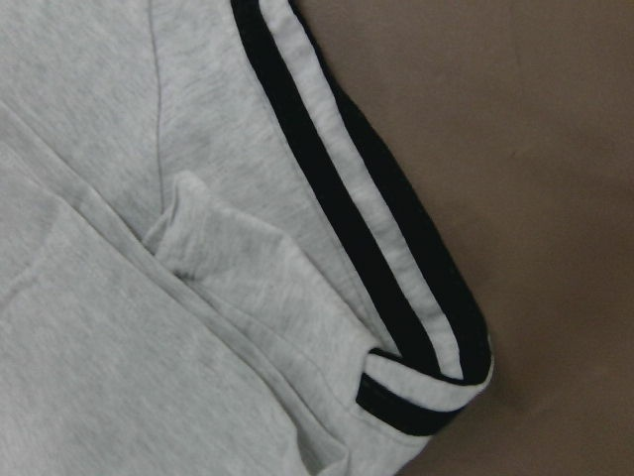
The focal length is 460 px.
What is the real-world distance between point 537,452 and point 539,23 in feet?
0.466

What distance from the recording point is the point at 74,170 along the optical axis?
0.192 m

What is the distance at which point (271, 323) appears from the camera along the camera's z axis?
0.560 feet

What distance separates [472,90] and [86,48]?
153 mm

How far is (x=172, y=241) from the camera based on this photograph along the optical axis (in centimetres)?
18.1

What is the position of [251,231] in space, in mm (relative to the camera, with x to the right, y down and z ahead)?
(-25, -2, 171)

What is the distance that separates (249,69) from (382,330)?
108 millimetres

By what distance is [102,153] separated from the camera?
0.620 ft

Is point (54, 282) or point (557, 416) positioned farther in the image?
point (54, 282)

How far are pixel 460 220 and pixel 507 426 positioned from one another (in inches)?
2.84

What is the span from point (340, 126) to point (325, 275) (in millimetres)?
54

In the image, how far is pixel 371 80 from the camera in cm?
16.1

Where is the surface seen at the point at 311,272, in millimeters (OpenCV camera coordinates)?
(-2, 13, 165)

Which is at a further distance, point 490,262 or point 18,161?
point 18,161

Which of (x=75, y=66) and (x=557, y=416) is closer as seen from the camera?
(x=557, y=416)

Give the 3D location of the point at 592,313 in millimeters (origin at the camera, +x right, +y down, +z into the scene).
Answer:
(89, 25, 148)

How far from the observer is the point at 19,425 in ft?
0.675

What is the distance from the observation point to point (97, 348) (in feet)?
0.631

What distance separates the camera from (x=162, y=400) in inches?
7.29

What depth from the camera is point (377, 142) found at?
162mm

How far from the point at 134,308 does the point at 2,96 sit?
11.0cm
